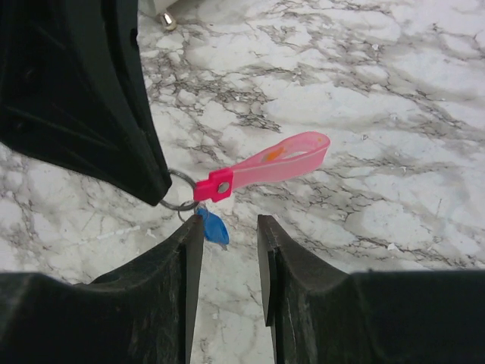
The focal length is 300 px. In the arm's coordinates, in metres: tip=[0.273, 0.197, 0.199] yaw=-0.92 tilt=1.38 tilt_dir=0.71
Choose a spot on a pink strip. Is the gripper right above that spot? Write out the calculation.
Pink strip: pixel (273, 164)
Where the gripper would land: (282, 282)
Error right in the image ≈ 0.021 m (as if seen from straight overhead; perspective puts the point's pixel left of the landing spot)
Error up in the image ≈ 0.039 m
Image right, in the arm's axes = (cos(yaw), sin(yaw)) = (cos(-0.92), sin(-0.92)) = (0.606, -0.796)
Image up, in the arm's axes = (-sin(yaw), cos(yaw)) = (0.796, 0.606)
Move = error right * image right + error up * image up = 0.021 * (0.606, -0.796) + 0.039 * (0.796, 0.606) = (0.044, 0.007) m
New position = tip + move = (0.273, 0.197) + (0.044, 0.007) = (0.317, 0.204) m
Length of the move = sqrt(0.044^2 + 0.007^2) = 0.045 m
Lined up (within 0.02 m)? 0.045 >= 0.02, so no
